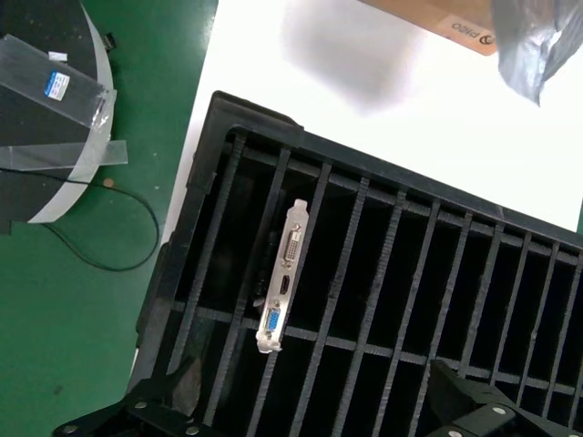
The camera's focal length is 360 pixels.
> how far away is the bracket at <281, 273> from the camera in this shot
About 28.3 cm.
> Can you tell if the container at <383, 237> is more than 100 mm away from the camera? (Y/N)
Y.
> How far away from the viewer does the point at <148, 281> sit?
About 104.3 cm.
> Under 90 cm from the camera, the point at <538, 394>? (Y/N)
Y.
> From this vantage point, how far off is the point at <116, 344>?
About 103.0 cm.
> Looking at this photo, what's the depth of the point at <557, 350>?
About 38.3 cm.
